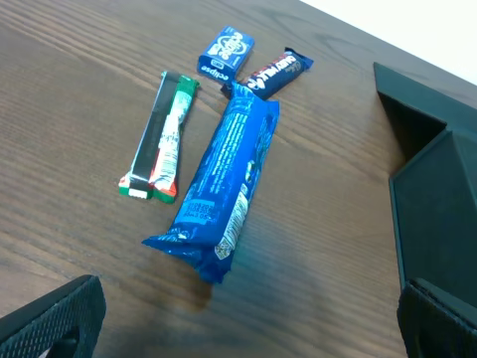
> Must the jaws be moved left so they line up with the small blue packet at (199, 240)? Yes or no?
Yes.
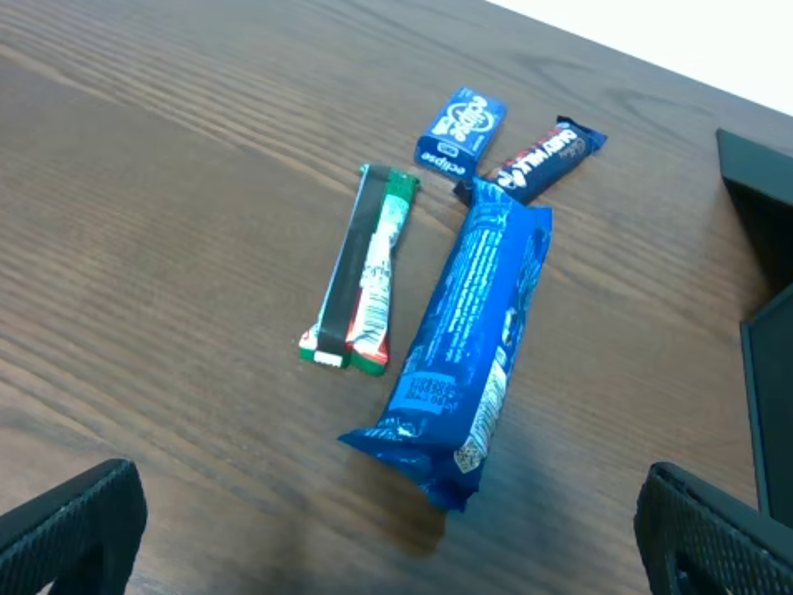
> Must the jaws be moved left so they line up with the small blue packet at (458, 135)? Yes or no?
No.
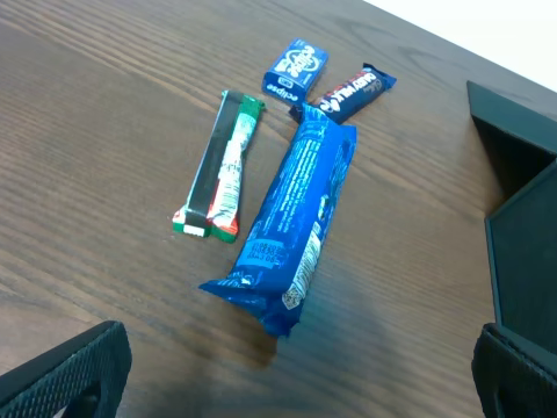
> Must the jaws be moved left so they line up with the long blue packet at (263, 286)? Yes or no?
Yes.
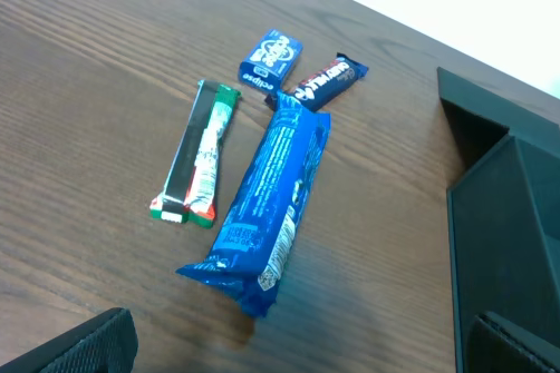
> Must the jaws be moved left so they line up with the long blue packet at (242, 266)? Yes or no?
Yes.
